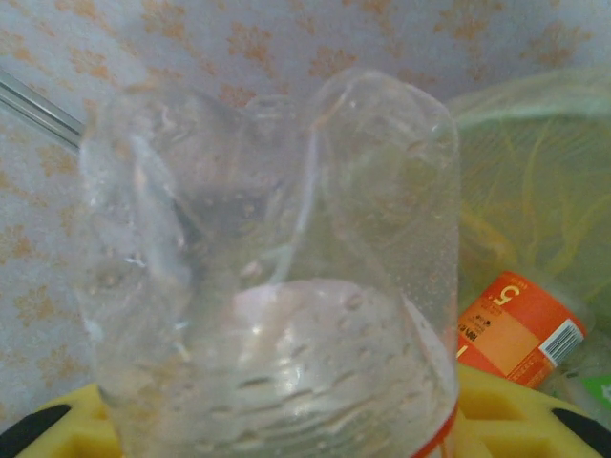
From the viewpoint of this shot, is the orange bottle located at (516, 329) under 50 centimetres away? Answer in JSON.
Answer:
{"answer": true}
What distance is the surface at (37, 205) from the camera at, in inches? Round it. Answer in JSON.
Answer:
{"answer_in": 22}
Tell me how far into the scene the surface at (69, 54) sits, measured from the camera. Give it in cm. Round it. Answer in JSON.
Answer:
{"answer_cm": 46}
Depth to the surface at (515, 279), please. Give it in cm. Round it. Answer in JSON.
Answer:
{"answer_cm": 24}
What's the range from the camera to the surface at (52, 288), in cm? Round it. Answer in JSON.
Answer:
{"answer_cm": 55}
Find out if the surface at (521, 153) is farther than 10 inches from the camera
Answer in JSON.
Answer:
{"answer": false}
